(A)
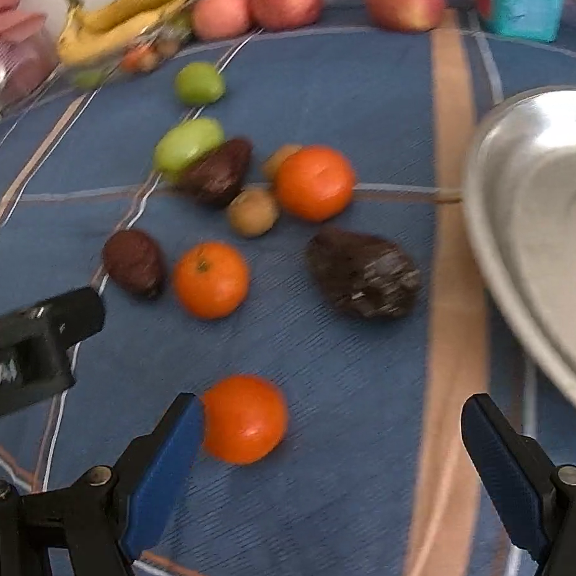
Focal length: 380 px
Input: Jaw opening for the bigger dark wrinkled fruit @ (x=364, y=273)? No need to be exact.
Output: Approximately 35 millimetres
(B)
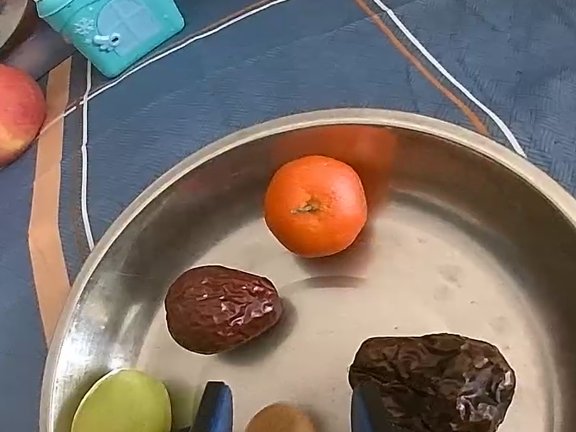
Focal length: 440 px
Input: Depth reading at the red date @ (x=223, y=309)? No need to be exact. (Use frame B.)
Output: Approximately 160 millimetres
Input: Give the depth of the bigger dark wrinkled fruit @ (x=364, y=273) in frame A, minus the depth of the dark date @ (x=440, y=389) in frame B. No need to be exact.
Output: 24 millimetres
